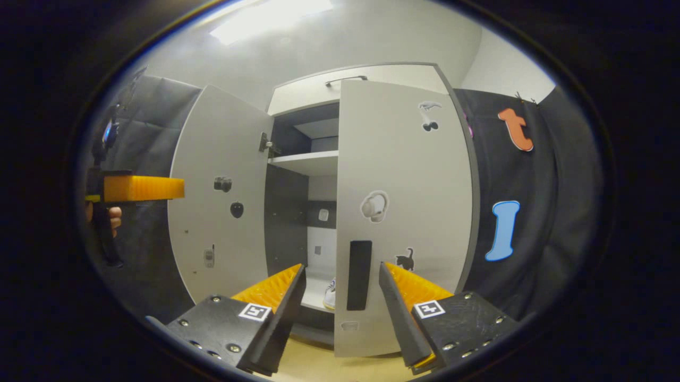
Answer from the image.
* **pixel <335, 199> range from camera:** 26 in
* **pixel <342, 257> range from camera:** 9 in
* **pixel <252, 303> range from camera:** 3 in
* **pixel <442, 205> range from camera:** 9 in
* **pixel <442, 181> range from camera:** 9 in
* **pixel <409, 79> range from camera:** 12 in
